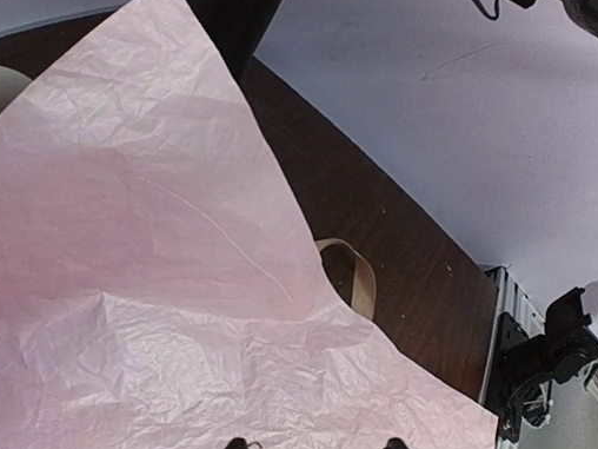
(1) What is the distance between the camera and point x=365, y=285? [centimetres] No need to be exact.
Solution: 40 cm
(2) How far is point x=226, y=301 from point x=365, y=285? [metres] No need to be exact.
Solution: 0.17 m
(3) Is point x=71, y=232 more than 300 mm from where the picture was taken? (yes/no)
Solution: no
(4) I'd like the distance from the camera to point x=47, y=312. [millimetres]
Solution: 210 mm
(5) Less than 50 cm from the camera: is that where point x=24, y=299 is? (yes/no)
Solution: yes
